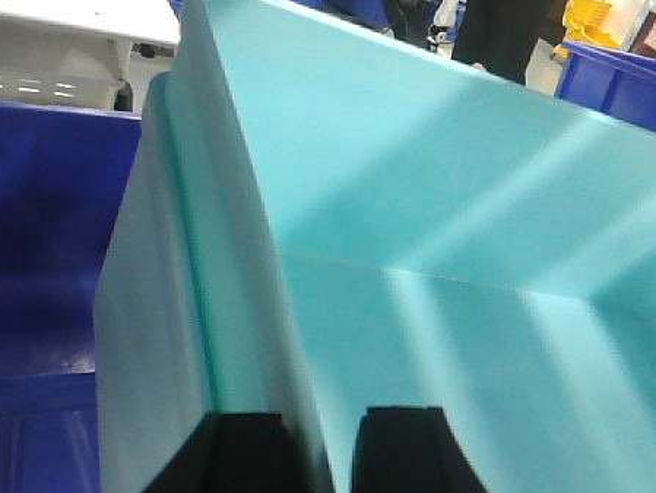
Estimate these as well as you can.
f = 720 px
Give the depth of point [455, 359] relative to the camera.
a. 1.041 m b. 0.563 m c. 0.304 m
c.

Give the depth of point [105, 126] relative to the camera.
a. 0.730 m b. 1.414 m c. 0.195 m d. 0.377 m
a.

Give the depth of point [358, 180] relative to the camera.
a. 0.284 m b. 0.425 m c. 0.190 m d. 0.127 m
a.

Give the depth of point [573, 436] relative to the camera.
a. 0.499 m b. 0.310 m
b.

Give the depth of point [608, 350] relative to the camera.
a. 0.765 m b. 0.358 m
b.

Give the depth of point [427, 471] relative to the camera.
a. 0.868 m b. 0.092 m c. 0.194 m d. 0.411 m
b.

